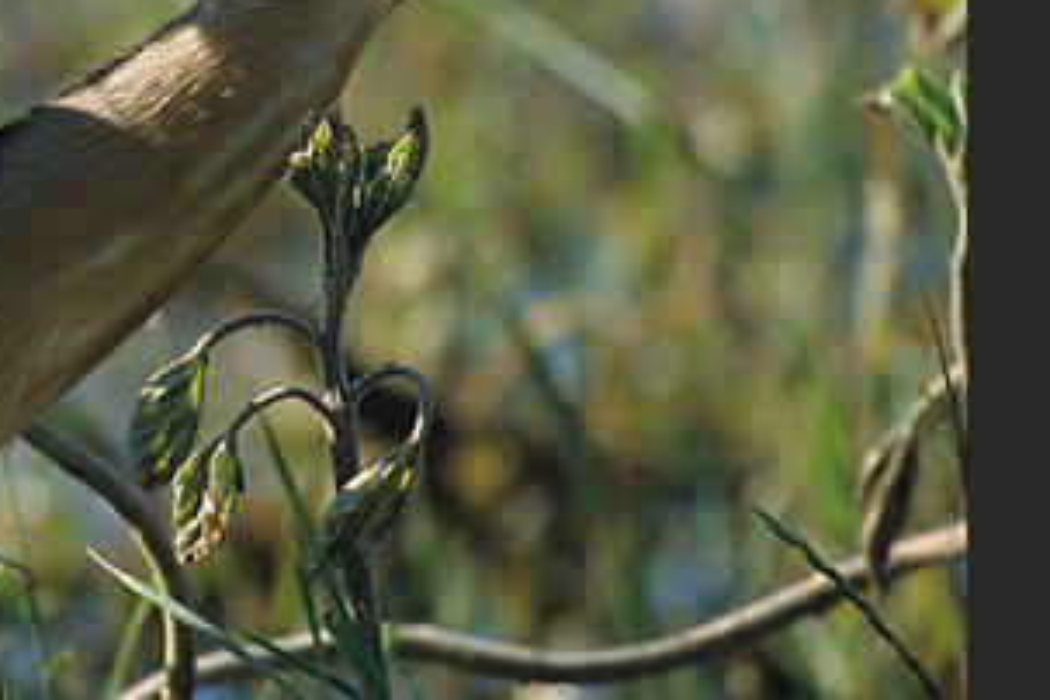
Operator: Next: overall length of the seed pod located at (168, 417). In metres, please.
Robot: 0.033 metres
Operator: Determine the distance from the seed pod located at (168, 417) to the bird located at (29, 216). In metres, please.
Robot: 0.167 metres
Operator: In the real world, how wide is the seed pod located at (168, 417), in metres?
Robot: 0.015 metres
